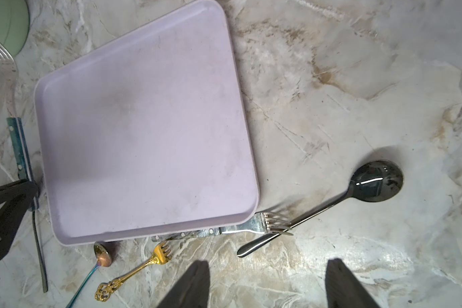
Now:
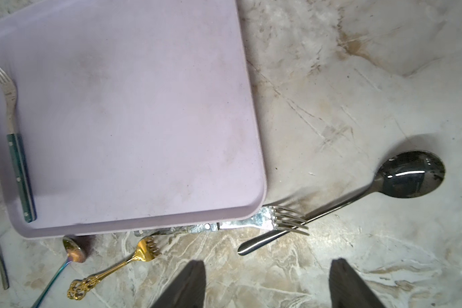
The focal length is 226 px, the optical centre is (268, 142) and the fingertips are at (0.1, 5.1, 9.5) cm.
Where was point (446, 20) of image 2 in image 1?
[397, 53]
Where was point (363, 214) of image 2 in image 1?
[342, 218]
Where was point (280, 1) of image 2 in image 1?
[267, 45]
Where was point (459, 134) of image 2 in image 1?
[417, 145]
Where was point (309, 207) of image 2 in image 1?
[296, 212]
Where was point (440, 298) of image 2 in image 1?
[415, 295]
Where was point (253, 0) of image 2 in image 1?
[246, 45]
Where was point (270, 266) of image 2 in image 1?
[265, 267]
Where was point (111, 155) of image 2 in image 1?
[135, 173]
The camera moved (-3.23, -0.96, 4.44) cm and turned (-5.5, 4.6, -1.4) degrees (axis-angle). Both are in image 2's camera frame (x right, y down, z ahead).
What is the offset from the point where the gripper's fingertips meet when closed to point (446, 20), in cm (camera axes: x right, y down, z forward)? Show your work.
Match in image 1: (397, 53)
Lens distortion: small
Corrected for the turn = (397, 53) rotated by (5.5, -4.6, 1.4) degrees = (381, 34)
Disparity in x = 381 - 446 = -65 px
Pixels from centre = 381 - 268 = 113 px
Depth = (focal length × move right - pixels from centre × move ahead) / disparity = (226 × (-3.23) - 113 × 4.44) / (-65) = (-729.98 - 501.72) / (-65) = -1231.7 / (-65) = 18.9 cm
Right of the camera ≈ 14.9 cm
Down from the camera ≈ -9.5 cm
From the fingertips = (right, down, depth) - fingertips = (14.9, -9.5, 18.9) - (0.1, 5.1, 9.5) = (14.8, -14.6, 9.4) cm
Would the fingertips close on that exact spot? no
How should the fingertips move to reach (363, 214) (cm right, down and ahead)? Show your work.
Match in image 1: (342, 218)
Lens distortion: small
Corrected for the turn = (342, 218) rotated by (5.5, -4.6, 1.4) degrees = (319, 195)
Disparity in x = 319 - 363 = -44 px
Pixels from centre = 319 - 268 = 51 px
Depth = (focal length × move right - pixels from centre × move ahead) / disparity = (226 × (-3.23) - 51 × 4.44) / (-44) = (-729.98 - 226.44) / (-44) = -956.42 / (-44) = 21.7 cm
Right of the camera ≈ 9.1 cm
Down from the camera ≈ 6.5 cm
From the fingertips = (right, down, depth) - fingertips = (9.1, 6.5, 21.7) - (0.1, 5.1, 9.5) = (9.0, 1.4, 12.2) cm
Would the fingertips close on that exact spot? no
